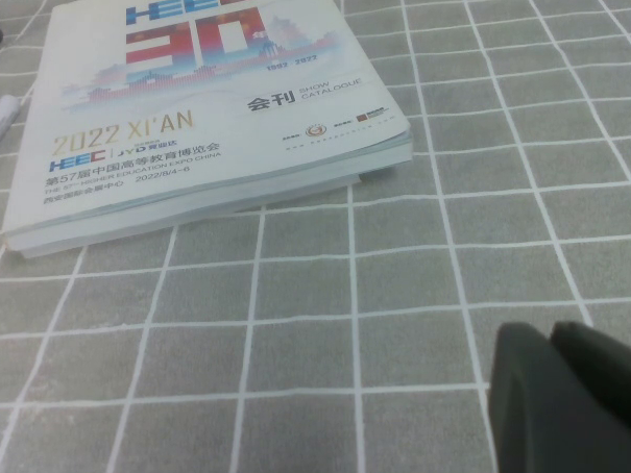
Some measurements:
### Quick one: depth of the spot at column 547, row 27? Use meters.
0.419 meters

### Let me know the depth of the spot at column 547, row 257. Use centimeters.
27.5 centimeters

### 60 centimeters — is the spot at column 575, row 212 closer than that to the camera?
yes

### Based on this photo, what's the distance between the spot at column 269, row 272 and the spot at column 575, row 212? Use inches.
5.6 inches

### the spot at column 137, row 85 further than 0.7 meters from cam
no

